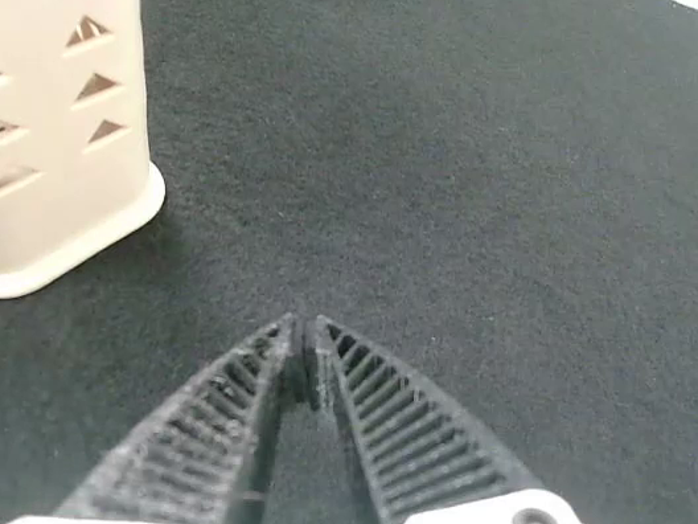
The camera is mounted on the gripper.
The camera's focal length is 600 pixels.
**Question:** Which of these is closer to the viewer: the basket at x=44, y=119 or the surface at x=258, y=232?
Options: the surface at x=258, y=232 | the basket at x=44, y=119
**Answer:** the basket at x=44, y=119

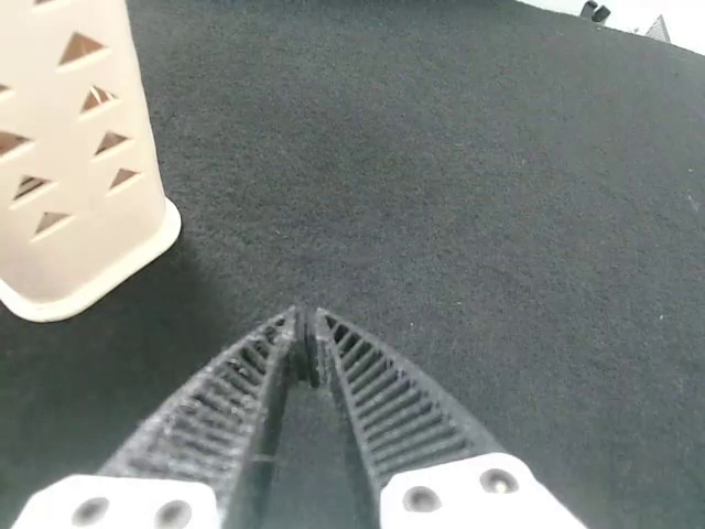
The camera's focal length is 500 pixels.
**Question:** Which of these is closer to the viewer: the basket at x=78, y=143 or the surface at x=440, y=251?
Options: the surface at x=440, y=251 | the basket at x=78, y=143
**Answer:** the basket at x=78, y=143

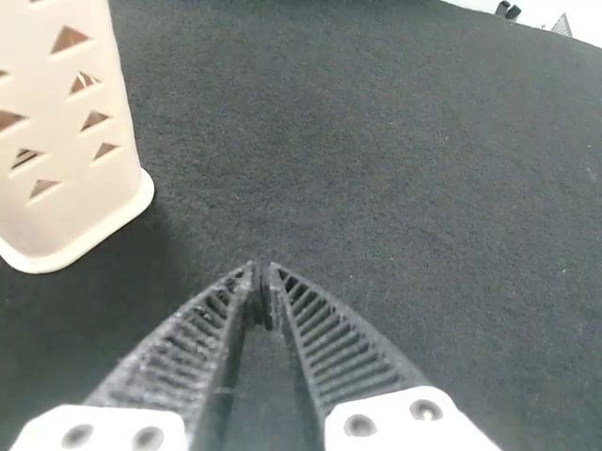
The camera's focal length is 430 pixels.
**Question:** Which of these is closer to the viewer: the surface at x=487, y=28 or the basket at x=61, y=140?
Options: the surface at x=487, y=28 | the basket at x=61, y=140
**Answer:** the basket at x=61, y=140

